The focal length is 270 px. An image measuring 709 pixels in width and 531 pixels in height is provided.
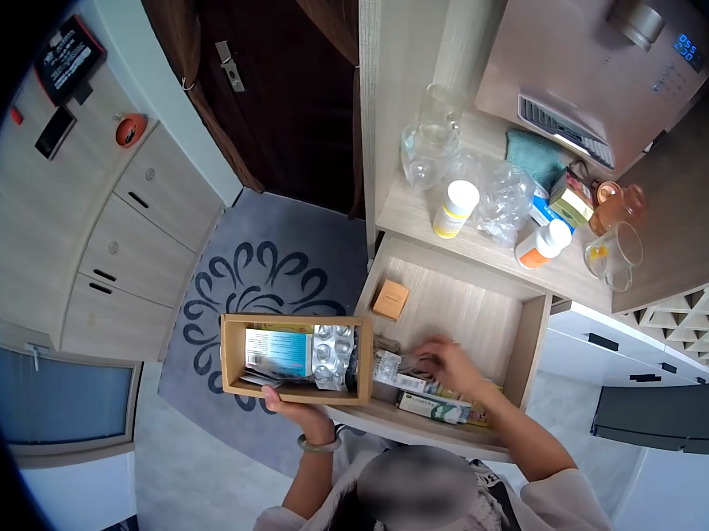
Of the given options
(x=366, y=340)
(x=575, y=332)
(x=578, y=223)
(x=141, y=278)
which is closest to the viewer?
(x=366, y=340)

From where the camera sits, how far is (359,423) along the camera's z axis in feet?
1.177

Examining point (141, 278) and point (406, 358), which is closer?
point (406, 358)

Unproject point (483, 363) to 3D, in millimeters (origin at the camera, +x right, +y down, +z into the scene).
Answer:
(260, 201, 485)

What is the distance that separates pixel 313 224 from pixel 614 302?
4.660 feet

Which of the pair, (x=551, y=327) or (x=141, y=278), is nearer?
(x=551, y=327)

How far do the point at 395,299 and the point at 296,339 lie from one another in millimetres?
197

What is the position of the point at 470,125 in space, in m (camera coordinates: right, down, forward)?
(0.242, -0.312, 0.502)

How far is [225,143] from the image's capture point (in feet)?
4.076

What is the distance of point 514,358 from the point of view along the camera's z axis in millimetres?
460

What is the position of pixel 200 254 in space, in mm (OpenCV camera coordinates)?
(-1013, -80, 1583)

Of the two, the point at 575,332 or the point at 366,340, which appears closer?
the point at 366,340

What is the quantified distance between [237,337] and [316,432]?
0.583ft

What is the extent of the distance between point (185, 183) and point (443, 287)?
140.5cm

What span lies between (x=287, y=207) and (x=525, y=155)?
4.461ft

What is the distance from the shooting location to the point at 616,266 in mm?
372

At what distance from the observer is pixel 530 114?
309 millimetres

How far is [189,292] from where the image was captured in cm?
150.6

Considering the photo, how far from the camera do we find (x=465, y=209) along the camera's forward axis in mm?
337

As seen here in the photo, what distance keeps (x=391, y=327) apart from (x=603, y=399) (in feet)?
5.729

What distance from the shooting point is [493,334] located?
50.1 cm

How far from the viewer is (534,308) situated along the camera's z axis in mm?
456

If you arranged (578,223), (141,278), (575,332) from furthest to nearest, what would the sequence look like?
(141,278) > (575,332) > (578,223)
